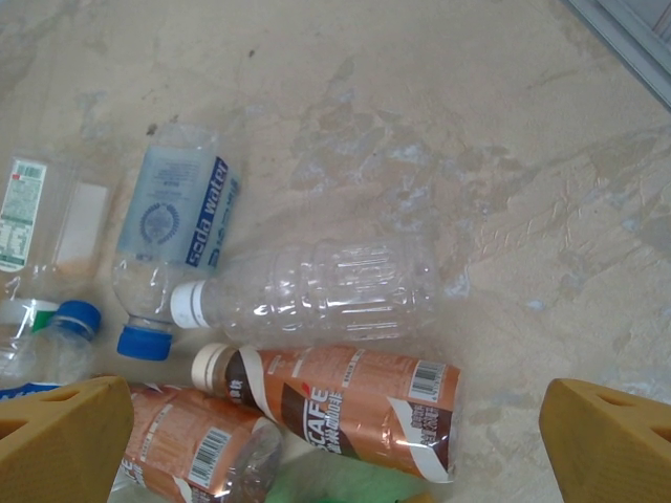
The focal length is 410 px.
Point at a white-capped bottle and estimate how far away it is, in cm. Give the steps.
Location: (327, 290)
Endpoints: (300, 245), (309, 345)
Apparent size = sqrt((309 - 300)**2 + (345 - 245)**2) = 100 px
True size ~ 5.8 cm
Distance from the camera = focal length * true size / apparent size = 410 * 5.8 / 100 = 23.8 cm
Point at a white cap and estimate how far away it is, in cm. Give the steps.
Location: (185, 301)
Endpoints: (186, 283), (191, 328)
Apparent size = sqrt((191 - 186)**2 + (328 - 283)**2) = 45 px
True size ~ 2.8 cm
Distance from the camera = focal length * true size / apparent size = 410 * 2.8 / 45 = 25.5 cm
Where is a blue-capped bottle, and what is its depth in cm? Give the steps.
Location: (171, 241)
Endpoints: (138, 358), (203, 129)
Apparent size = sqrt((203 - 138)**2 + (358 - 129)**2) = 238 px
True size ~ 15.9 cm
Distance from the camera = focal length * true size / apparent size = 410 * 15.9 / 238 = 27.4 cm
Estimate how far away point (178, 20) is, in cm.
38.5
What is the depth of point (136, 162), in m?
0.354
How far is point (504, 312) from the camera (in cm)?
25.6
